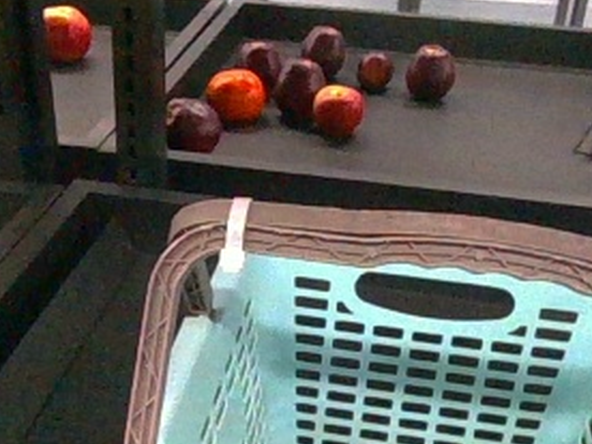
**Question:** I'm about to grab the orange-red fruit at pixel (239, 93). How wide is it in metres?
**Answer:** 0.09 metres

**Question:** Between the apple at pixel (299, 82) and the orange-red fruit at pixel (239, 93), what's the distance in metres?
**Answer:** 0.09 metres

